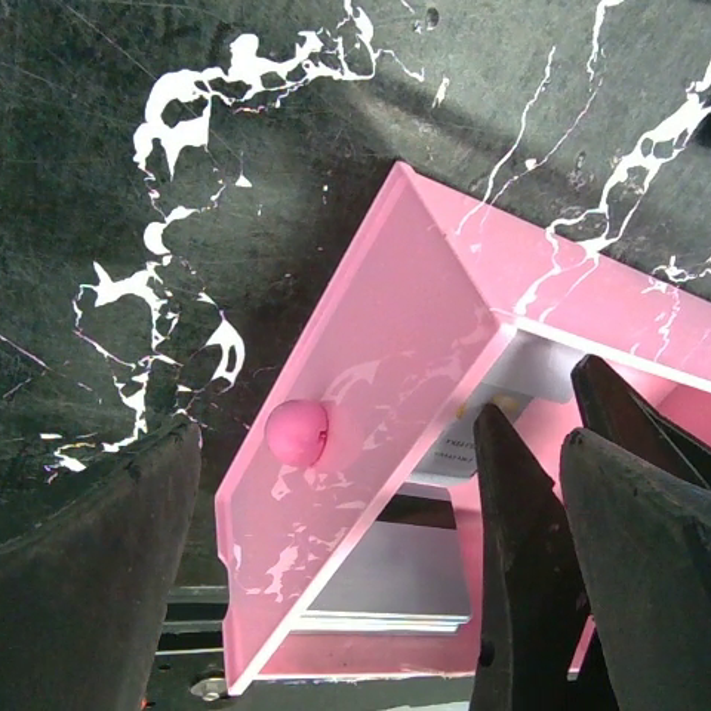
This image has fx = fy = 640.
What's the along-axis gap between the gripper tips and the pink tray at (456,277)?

23 millimetres

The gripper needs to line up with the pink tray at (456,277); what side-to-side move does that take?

right: 18 millimetres

